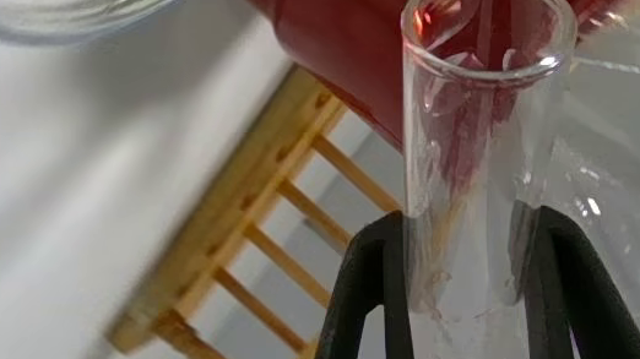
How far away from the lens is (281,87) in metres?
0.343

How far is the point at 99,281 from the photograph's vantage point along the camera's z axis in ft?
1.089

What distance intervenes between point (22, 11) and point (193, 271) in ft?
0.717

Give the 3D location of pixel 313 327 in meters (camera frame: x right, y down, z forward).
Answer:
(-0.004, 0.111, 0.590)

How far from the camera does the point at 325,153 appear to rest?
0.393 metres

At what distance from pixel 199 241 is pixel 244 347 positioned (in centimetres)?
26.8

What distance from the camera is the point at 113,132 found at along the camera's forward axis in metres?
0.253

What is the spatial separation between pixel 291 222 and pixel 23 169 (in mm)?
334

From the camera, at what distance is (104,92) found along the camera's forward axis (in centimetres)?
23.0

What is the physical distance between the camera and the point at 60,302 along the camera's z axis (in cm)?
31.2

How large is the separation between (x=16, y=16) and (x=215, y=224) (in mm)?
194

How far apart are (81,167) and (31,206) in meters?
0.019

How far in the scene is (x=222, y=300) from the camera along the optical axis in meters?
0.556

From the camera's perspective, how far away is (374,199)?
0.392 meters

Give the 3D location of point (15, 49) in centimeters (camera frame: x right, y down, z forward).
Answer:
(-6.6, -2.8, 18.7)

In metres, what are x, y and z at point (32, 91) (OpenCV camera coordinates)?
(-0.069, -0.021, 0.203)

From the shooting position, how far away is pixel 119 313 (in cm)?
38.2

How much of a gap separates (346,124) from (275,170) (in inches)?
4.87
